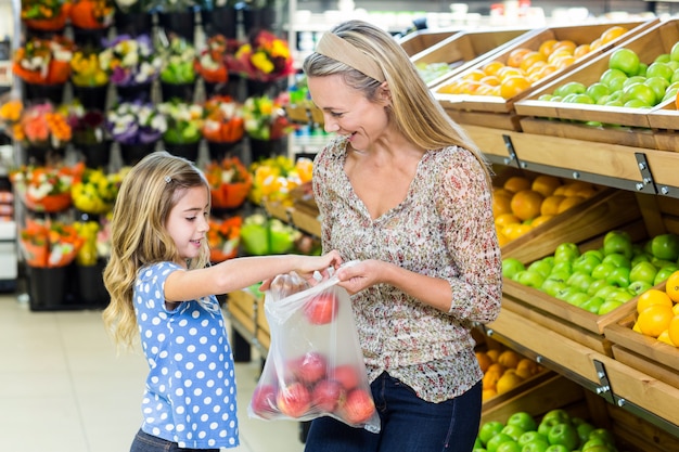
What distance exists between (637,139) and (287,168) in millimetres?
4559

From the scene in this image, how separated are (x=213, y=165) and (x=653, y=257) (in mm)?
4372

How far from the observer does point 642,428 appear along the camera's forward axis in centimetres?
336

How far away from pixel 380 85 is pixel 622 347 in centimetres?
96

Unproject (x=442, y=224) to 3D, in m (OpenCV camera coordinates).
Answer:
(0.21, 0.00, 2.17)

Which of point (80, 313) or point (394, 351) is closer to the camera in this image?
point (394, 351)

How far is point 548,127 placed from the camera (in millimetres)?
2977

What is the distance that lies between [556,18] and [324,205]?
7.24 m

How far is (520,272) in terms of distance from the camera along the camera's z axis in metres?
3.27

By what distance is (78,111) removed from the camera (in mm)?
7160

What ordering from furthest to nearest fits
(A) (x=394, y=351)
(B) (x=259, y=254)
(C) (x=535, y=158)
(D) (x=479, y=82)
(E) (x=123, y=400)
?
(B) (x=259, y=254), (E) (x=123, y=400), (D) (x=479, y=82), (C) (x=535, y=158), (A) (x=394, y=351)

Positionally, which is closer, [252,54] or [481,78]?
[481,78]

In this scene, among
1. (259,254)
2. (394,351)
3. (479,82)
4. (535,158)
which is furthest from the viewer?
(259,254)

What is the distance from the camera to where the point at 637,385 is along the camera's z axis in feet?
7.95

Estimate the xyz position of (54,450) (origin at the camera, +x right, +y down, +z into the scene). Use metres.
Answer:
(-1.24, 0.98, 4.50)

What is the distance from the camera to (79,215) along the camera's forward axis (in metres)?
7.41

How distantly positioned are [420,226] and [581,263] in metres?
1.18

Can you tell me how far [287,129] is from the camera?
714 centimetres

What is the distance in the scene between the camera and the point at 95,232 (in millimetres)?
7219

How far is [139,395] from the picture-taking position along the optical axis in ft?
17.4

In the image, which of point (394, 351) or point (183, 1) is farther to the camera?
point (183, 1)

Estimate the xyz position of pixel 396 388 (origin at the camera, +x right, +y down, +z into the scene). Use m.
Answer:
(0.12, 0.34, 2.17)

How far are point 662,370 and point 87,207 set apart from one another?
530 centimetres
